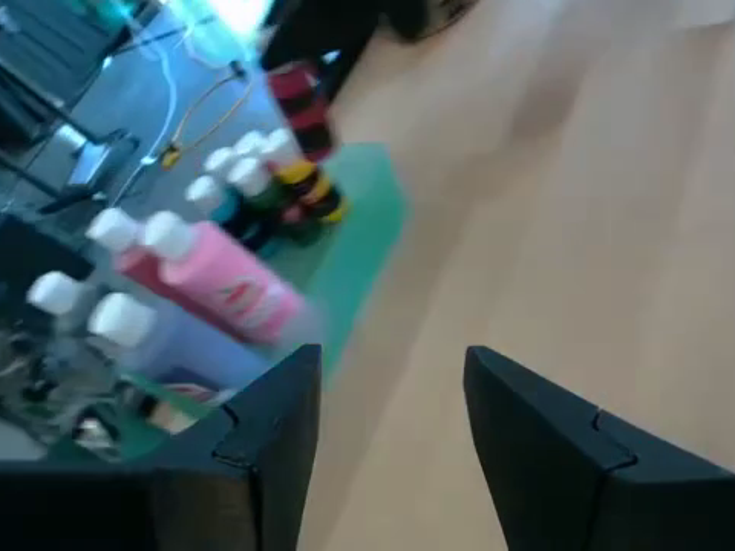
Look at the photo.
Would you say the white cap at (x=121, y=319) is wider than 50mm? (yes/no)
no
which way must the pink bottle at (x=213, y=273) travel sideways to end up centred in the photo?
right
